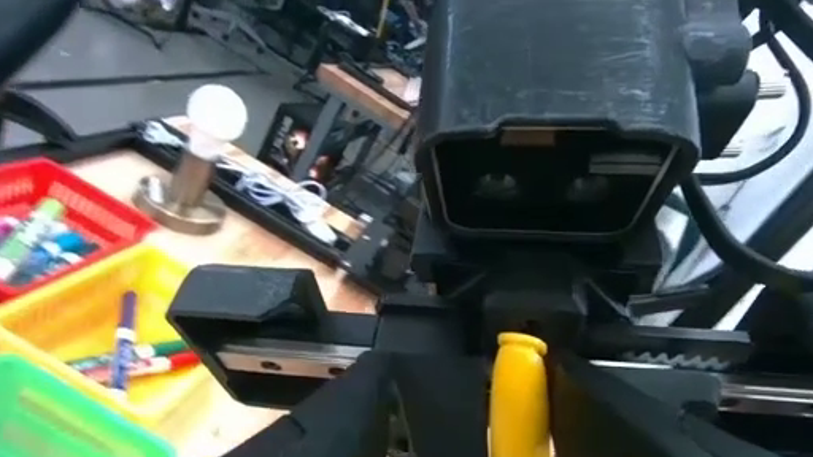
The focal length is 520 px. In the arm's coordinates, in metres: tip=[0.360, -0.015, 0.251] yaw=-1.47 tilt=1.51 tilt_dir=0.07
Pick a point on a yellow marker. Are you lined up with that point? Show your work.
Yellow marker: at (520, 432)
Where the gripper would land if lowered vertically: (473, 375)
Error right in the picture ≈ 0.009 m
Error up in the picture ≈ -0.014 m
Picture right, in the arm's axes = (cos(yaw), sin(yaw)) = (cos(-1.47), sin(-1.47)) = (0.101, -0.995)
Picture up, in the arm's axes = (-sin(yaw), cos(yaw)) = (0.995, 0.101)
Move = error right × picture right + error up × picture up = 0.009 × (0.101, -0.995) + (-0.014) × (0.995, 0.101) = (-0.013, -0.010) m
Target = tip + move = (0.360, -0.015) + (-0.013, -0.010) = (0.347, -0.025) m
Distance to move = √((-0.013)² + (-0.010)²) = 0.016 m
Lined up (within 0.02 m)? 0.016 < 0.02, so yes
